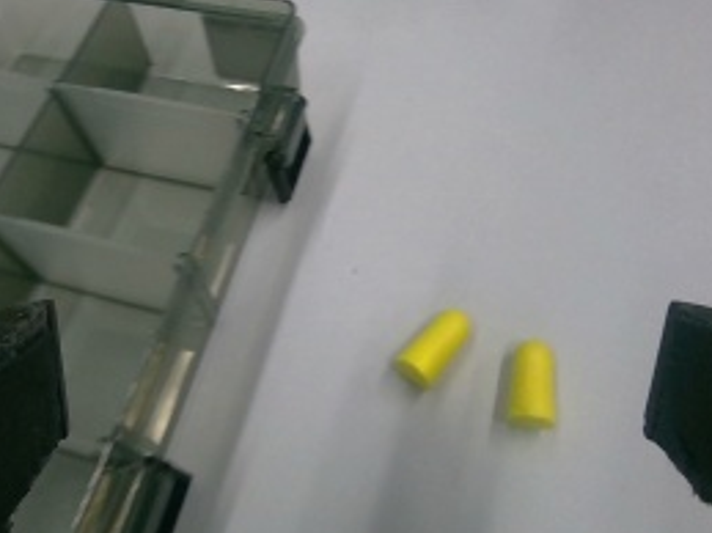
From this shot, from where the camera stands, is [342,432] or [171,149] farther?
[171,149]

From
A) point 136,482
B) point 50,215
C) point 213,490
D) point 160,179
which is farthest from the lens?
point 160,179

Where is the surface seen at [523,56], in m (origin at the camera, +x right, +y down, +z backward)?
(0.065, -0.082, -0.241)

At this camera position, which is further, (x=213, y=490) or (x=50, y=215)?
(x=50, y=215)

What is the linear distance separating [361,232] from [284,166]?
0.04m

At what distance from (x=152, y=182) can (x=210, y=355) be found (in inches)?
2.76

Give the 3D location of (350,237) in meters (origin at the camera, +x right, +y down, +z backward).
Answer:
(-0.002, -0.010, -0.204)

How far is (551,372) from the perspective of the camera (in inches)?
6.79

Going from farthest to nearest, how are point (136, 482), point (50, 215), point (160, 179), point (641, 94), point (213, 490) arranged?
point (641, 94) → point (160, 179) → point (50, 215) → point (213, 490) → point (136, 482)

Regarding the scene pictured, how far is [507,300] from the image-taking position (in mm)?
193

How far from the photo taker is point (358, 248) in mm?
202

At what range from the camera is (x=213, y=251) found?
0.17 m

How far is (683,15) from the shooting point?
0.25m

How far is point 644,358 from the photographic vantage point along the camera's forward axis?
0.605 ft

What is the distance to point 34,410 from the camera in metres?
0.07

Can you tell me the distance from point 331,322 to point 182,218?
0.07 metres

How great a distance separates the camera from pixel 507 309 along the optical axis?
0.629 feet

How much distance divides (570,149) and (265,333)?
12.6 centimetres

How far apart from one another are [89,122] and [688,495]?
0.21 m

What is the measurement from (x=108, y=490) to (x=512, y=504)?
106 millimetres

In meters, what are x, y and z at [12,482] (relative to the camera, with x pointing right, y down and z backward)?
(-0.042, 0.027, -0.069)

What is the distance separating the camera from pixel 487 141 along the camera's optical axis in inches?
8.75

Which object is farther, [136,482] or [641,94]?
[641,94]
